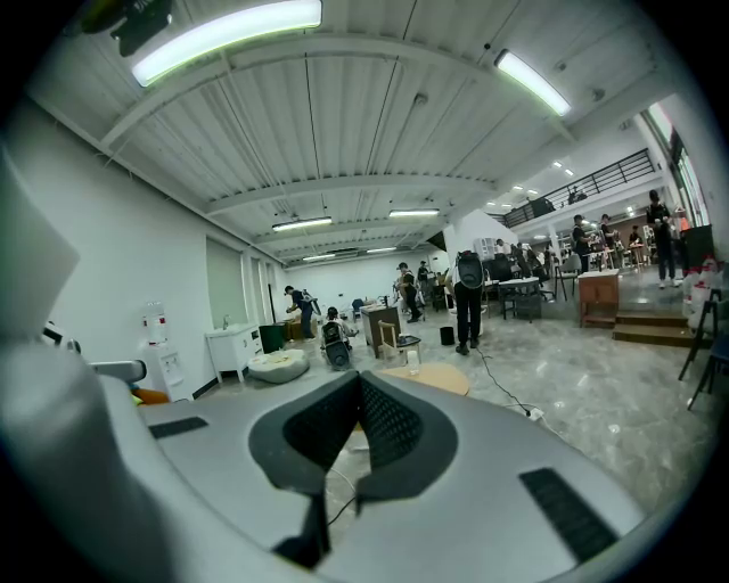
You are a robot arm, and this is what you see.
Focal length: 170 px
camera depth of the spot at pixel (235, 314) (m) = 3.328
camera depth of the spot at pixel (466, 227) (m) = 4.483
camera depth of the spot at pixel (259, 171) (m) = 1.898
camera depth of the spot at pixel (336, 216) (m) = 3.905
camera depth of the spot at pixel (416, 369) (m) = 1.121
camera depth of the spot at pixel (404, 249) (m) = 5.176
